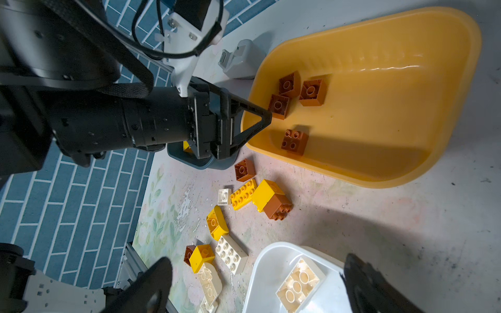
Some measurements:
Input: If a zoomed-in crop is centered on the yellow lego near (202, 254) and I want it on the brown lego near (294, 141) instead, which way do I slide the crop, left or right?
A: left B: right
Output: B
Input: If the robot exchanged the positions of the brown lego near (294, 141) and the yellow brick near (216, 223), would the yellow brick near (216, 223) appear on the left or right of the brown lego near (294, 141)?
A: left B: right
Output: B
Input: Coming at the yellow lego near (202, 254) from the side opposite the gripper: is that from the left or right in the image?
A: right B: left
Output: B
